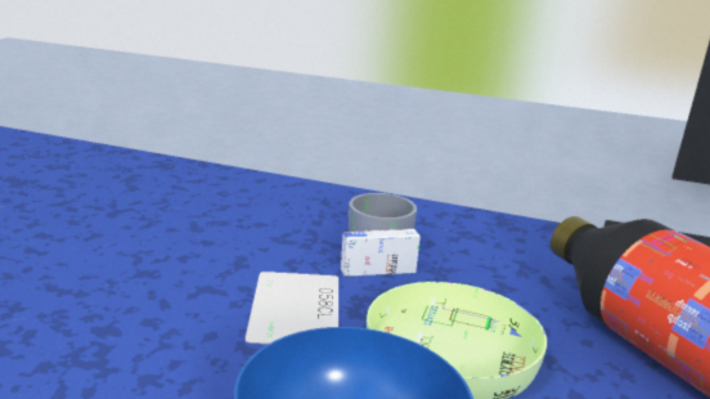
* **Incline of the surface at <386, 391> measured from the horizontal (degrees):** 51
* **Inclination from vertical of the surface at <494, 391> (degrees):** 10
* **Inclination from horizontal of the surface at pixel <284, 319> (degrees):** 0
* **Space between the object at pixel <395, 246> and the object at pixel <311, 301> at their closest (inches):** 0.2
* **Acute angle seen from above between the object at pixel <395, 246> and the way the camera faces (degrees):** 75
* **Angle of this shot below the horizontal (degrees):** 22
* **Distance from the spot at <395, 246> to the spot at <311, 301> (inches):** 2.9
